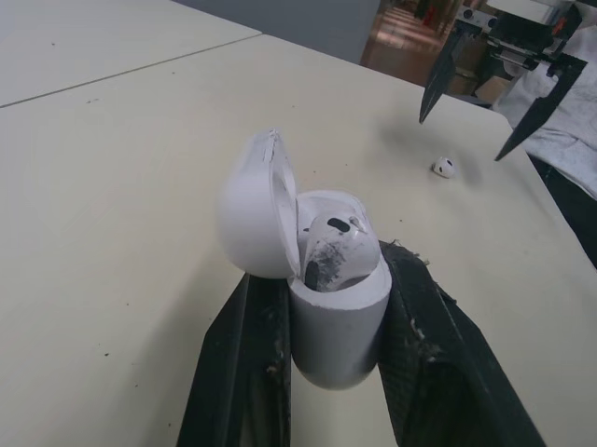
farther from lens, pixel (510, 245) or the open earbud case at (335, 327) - Pixel (510, 245).
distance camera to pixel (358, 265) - 2.6 in.
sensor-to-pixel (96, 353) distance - 4.8 in.
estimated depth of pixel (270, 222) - 2.4 in.
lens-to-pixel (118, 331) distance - 5.1 in.
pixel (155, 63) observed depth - 13.5 in.
